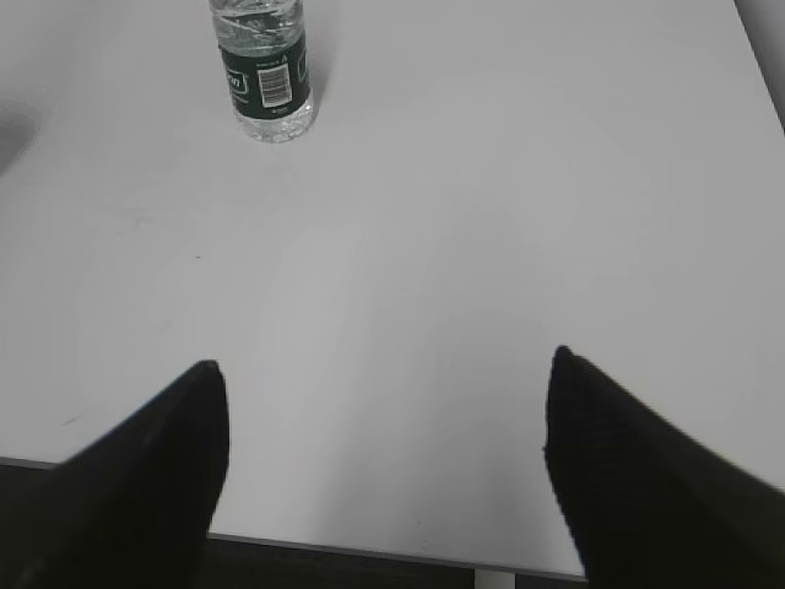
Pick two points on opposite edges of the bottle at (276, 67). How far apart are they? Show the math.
Actual size ≈ 5.5 cm
Endpoints: (226, 73), (306, 64)
Size in the image = √((306 − 226)² + (73 − 64)²) = 81 px
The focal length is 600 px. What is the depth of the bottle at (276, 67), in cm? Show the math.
Depth = focal length × actual size / size in the image = 600 × 5.5 / 81 = 40.7 cm
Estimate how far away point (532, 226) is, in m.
0.420
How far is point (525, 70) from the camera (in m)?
0.517
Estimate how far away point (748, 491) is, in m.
0.075
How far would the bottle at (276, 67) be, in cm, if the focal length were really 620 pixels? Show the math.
Depth = focal length × actual size / size in the image = 620 × 5.5 / 81 = 42.1 cm
